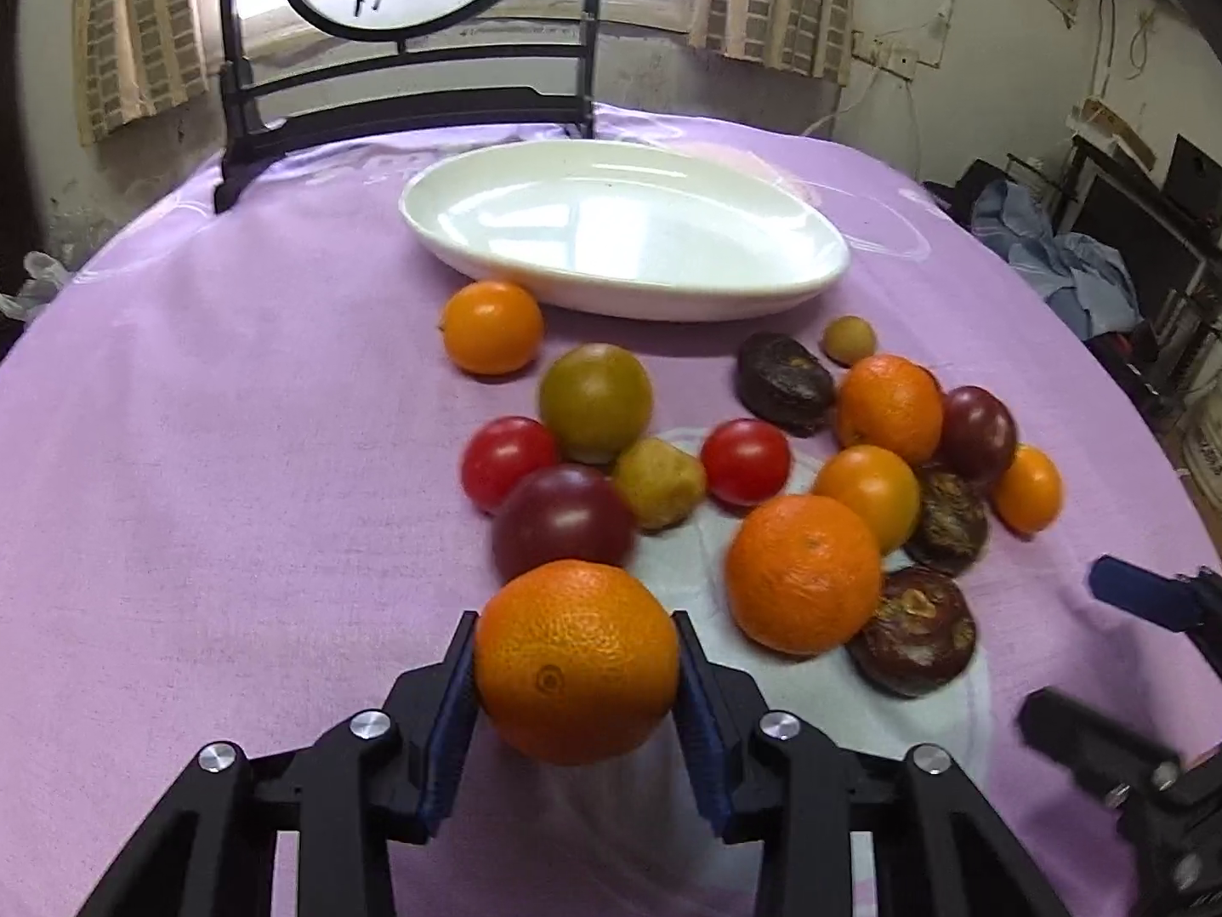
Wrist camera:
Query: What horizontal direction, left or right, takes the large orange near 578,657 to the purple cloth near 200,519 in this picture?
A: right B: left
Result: B
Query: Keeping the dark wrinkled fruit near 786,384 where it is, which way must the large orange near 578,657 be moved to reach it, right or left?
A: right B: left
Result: A
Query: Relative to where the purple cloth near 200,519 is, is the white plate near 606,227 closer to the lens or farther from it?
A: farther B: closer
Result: A
